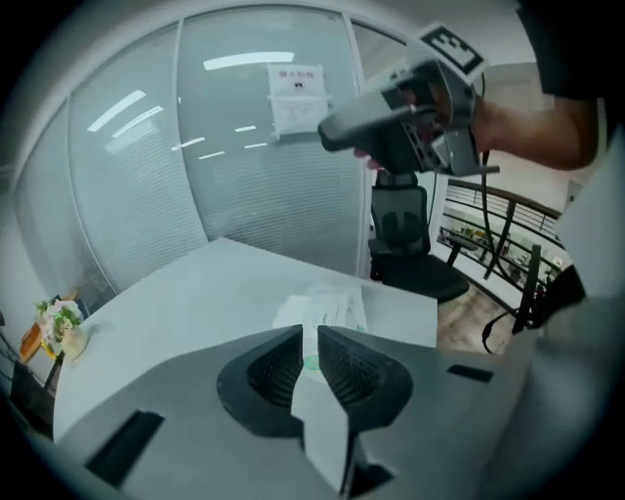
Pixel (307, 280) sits 37 centimetres from the camera.
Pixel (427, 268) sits 80 centimetres from the camera.
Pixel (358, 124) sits 10 centimetres from the camera.
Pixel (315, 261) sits 113 centimetres from the camera.
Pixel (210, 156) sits 62 centimetres from the camera.
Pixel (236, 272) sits 45 centimetres from the camera.
